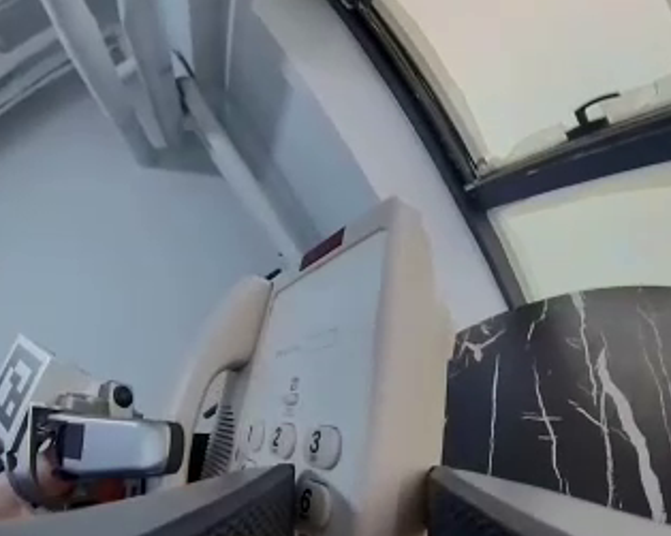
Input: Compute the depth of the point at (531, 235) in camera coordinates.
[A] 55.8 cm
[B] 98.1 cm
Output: [B] 98.1 cm
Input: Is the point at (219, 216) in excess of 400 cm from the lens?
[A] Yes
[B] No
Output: [B] No
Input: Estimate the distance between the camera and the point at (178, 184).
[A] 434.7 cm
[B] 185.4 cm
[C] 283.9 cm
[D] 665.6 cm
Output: [B] 185.4 cm
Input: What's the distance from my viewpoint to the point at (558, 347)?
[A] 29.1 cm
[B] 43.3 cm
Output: [B] 43.3 cm
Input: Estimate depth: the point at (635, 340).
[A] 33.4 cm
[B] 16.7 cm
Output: [A] 33.4 cm
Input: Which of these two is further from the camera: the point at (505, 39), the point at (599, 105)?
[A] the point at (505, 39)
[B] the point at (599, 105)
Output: [A] the point at (505, 39)
